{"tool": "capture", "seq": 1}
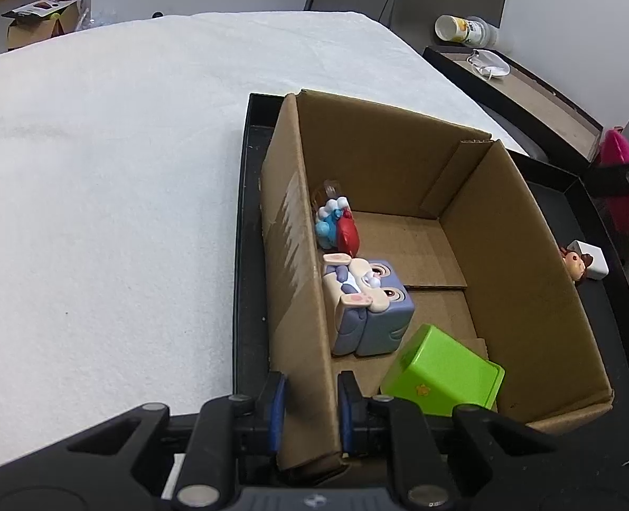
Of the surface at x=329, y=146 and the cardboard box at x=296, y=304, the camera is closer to the cardboard box at x=296, y=304.
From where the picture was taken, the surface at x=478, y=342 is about twenty-five centimetres away.
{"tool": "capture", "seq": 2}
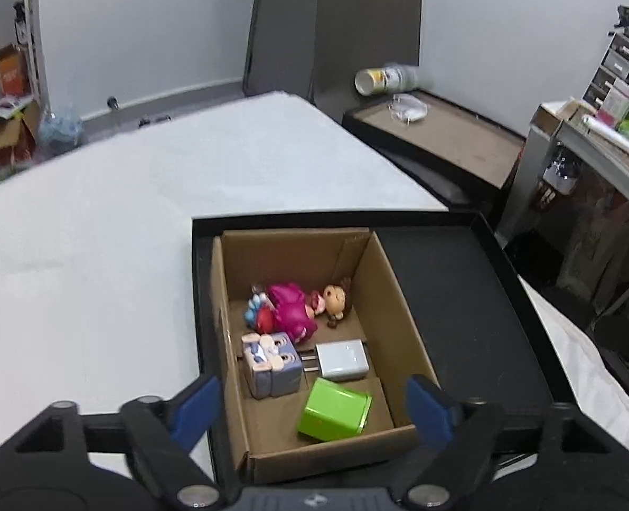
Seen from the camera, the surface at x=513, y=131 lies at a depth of ninety-two centimetres.
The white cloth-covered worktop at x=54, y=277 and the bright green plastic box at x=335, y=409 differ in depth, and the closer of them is the bright green plastic box.
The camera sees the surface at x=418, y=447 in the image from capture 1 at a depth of seven centimetres.
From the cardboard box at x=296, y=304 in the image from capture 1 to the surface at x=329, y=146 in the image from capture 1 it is thirteen centimetres.
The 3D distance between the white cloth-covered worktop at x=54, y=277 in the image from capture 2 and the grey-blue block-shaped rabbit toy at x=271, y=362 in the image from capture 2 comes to twenty-nine centimetres.
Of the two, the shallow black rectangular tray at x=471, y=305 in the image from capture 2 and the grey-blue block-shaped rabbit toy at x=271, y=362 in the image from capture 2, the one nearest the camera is the grey-blue block-shaped rabbit toy.
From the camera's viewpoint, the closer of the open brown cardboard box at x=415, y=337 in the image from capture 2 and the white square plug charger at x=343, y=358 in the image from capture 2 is the open brown cardboard box.
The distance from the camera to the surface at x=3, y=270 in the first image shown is twenty centimetres.
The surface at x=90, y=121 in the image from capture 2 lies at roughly one hundred thirty-one centimetres from the camera.
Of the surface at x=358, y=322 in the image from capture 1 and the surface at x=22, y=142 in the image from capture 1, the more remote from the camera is the surface at x=22, y=142 in the image from capture 1.
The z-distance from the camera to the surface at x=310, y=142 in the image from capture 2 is sixty-seven centimetres.
